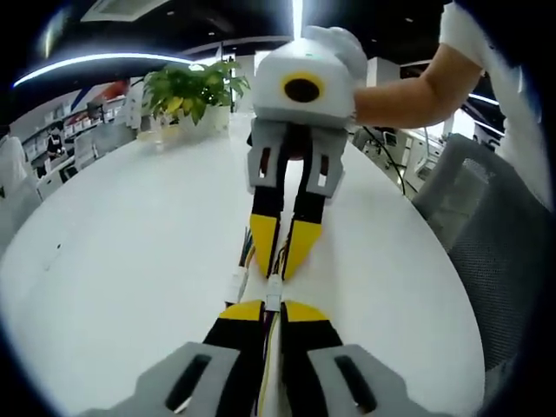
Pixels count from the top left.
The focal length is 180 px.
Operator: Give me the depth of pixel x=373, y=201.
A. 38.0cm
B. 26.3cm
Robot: B.
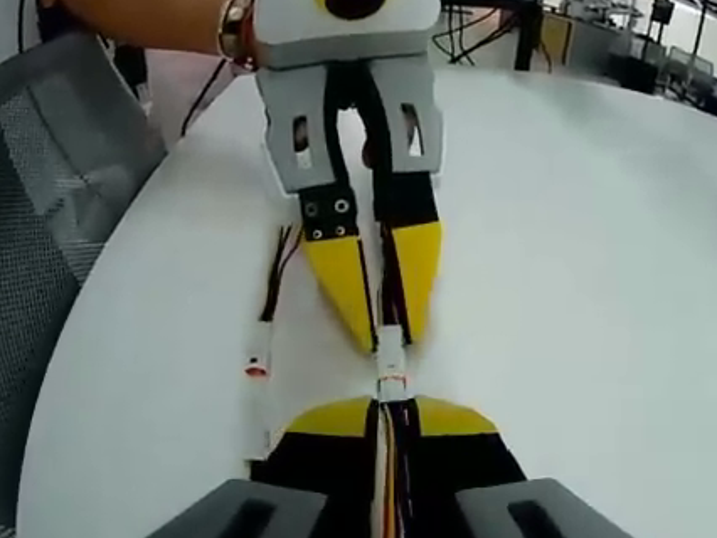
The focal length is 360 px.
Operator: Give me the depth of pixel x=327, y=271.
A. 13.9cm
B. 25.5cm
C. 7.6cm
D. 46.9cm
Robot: A.
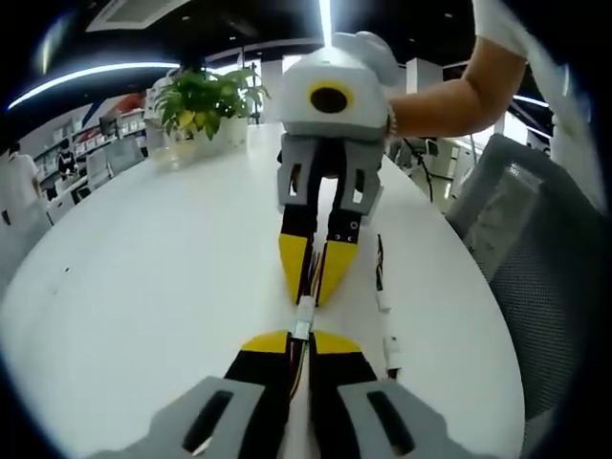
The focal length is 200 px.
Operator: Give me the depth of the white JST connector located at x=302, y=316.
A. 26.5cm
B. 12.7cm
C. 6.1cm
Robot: B.
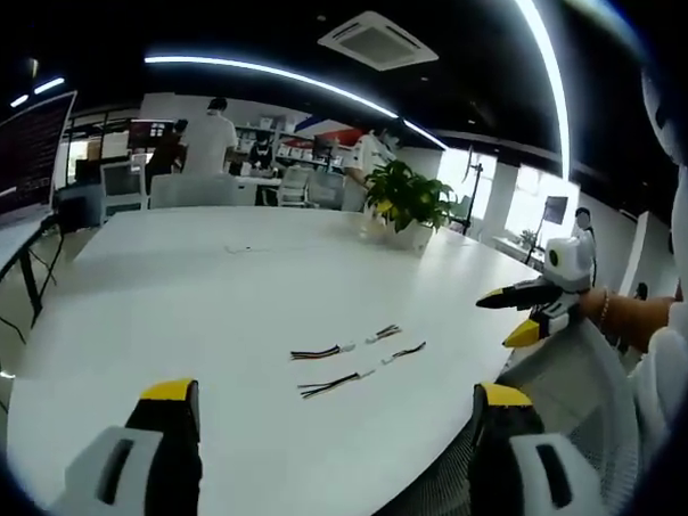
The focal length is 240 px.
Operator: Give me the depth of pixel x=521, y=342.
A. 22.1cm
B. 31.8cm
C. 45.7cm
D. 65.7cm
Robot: A.
